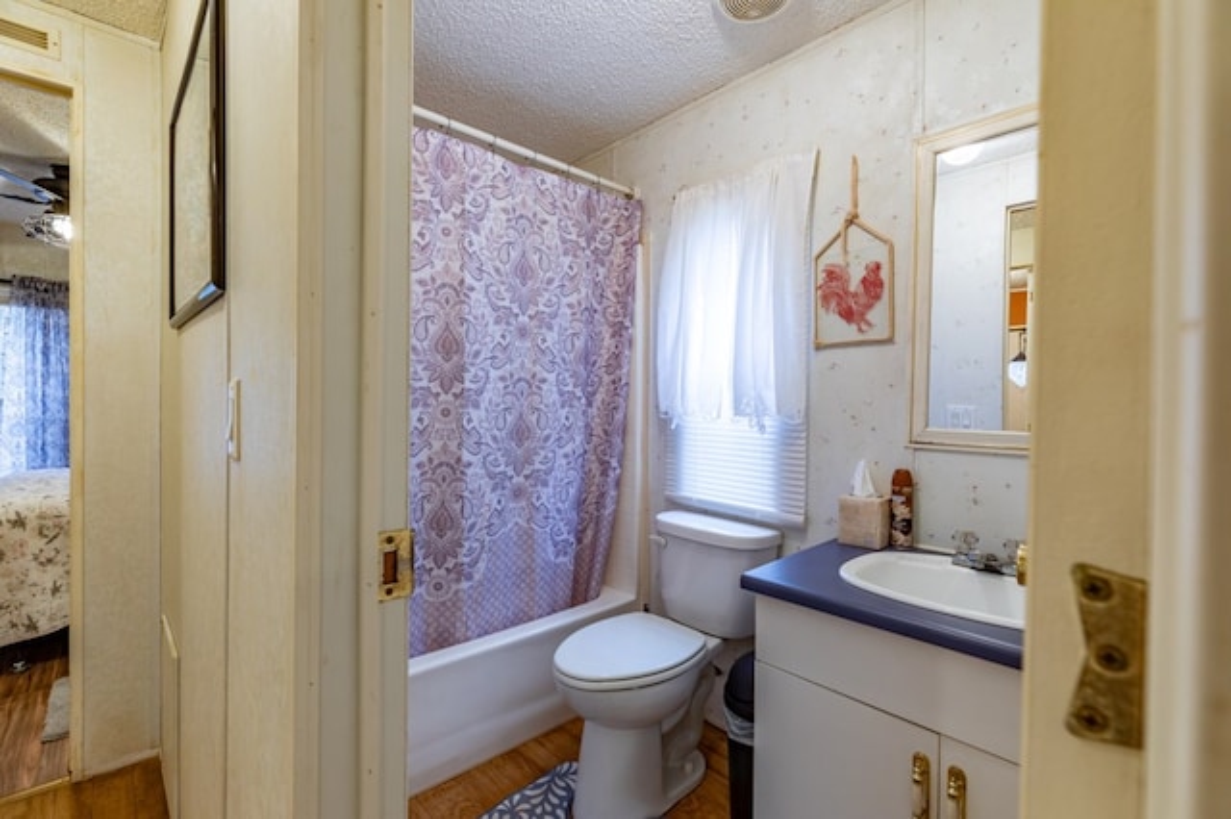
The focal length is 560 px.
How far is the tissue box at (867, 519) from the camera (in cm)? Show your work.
Edges: (864, 496), (864, 548)
Actual size ≈ 14.2 cm
Apparent size = 548 - 496 = 52 px
Depth = focal length · actual size / apparent size = 560 · 14.2 / 52 = 152.9 cm
